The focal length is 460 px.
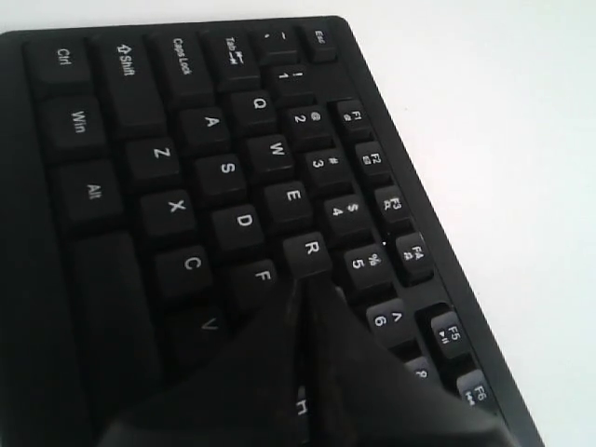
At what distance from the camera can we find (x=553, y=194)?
0.23 metres

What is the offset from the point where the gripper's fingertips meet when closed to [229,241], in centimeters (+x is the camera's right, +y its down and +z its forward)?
(-2.2, -2.3, 2.1)

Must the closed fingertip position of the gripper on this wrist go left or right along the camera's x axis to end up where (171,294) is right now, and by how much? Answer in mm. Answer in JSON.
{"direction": "left", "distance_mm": 37}

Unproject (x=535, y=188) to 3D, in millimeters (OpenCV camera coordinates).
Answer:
(119, -9, 231)

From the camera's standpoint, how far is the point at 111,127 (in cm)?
14.7

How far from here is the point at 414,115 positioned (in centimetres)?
22.4

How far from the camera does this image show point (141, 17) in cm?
18.7

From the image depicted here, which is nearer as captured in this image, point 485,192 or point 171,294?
point 171,294

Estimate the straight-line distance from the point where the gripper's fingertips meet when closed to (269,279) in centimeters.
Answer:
2.5

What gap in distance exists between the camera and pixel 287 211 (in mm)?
152

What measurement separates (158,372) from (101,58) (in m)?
0.10

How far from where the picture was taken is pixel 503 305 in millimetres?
196

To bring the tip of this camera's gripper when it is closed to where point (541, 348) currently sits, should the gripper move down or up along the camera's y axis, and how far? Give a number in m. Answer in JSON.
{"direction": "down", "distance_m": 0.026}

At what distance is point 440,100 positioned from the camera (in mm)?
234

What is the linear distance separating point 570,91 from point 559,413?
18.3 centimetres

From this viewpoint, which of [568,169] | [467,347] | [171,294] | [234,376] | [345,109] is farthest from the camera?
[568,169]

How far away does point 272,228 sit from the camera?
14.9 cm

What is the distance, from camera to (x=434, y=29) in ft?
0.83

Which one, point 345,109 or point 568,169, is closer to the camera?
point 345,109

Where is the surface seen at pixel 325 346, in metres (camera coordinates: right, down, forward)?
(0.005, 0.025, 0.080)

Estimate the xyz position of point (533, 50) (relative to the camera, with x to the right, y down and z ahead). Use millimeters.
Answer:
(141, -92, 276)

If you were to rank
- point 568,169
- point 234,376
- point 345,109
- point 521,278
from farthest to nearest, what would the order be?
1. point 568,169
2. point 521,278
3. point 345,109
4. point 234,376

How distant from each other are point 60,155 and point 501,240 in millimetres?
182

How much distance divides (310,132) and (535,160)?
0.452 feet

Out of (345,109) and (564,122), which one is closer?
(345,109)

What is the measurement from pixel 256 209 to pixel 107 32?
8.1 centimetres

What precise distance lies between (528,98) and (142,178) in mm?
217
